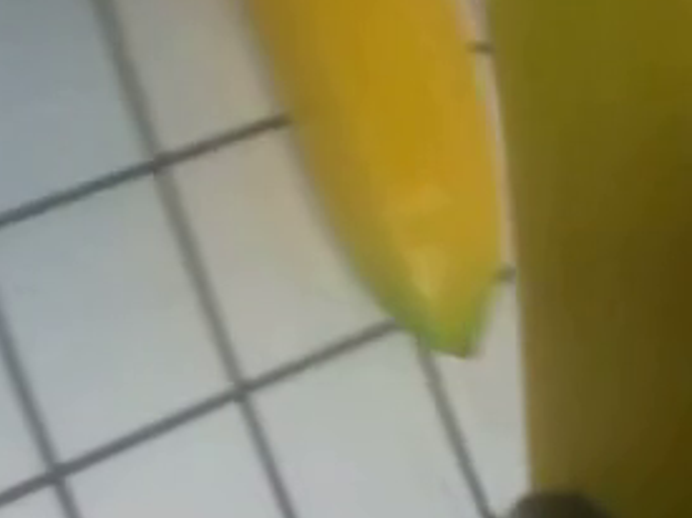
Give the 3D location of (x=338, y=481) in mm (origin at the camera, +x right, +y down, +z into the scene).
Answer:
(-1, 44, 301)

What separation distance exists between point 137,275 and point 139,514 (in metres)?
0.047

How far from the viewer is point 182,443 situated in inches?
11.54

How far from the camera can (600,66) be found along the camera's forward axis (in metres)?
0.104

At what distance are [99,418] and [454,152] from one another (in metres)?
0.085

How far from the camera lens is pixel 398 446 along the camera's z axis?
307 mm

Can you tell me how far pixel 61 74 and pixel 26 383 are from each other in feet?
0.210

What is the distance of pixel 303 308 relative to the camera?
309 millimetres

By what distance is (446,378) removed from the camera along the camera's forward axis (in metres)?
0.315

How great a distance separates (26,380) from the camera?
28.7 centimetres

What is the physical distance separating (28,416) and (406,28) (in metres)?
0.103

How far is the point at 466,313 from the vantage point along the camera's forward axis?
0.979 ft

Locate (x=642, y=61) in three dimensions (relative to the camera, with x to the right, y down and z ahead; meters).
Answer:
(0.019, -0.013, 0.103)

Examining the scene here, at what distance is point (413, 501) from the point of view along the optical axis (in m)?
0.306

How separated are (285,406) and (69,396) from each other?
4.3 cm

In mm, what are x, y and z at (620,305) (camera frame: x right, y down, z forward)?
(19, 3, 107)

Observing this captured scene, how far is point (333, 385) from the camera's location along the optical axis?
305 mm

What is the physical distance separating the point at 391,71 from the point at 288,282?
48 millimetres
